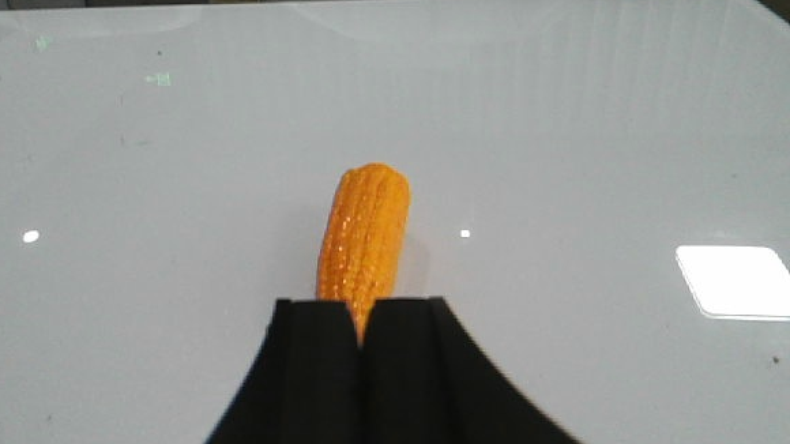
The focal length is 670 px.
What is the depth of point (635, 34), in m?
0.711
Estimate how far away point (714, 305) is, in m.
0.356
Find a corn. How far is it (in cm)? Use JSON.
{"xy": [364, 232], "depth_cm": 36.2}
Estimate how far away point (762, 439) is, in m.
0.286
